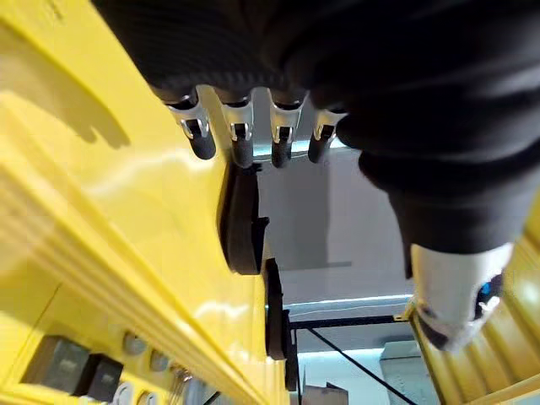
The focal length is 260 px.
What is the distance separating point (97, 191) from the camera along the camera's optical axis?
155mm

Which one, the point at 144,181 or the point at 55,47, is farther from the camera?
the point at 144,181

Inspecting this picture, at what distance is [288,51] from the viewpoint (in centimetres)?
5.6

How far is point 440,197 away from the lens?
63 millimetres

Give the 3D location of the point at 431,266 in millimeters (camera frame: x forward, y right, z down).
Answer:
(102, 61, 19)

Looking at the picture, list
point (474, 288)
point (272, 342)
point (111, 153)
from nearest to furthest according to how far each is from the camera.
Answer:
point (474, 288)
point (111, 153)
point (272, 342)

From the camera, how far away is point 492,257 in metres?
0.074

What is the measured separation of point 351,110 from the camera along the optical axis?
63 mm

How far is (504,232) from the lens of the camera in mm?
68

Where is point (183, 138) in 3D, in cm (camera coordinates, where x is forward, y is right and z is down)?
(28.1, -9.7, -8.4)

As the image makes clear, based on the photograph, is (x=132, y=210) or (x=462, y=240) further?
(x=132, y=210)

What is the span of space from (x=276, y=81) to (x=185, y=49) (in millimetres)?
27

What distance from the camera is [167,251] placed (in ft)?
0.757

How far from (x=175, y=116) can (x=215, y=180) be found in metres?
0.240

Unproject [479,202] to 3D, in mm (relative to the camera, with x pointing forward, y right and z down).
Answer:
(61, 47, -3)

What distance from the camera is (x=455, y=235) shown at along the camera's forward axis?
71mm

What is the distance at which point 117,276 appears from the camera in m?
0.177

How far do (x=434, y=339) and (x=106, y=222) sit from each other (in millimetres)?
191

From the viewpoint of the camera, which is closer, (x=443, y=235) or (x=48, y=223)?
(x=443, y=235)

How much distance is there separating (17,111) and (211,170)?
10.31 inches

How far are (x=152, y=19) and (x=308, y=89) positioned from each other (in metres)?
0.044

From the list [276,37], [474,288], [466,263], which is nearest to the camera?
[276,37]

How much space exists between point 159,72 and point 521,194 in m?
0.105
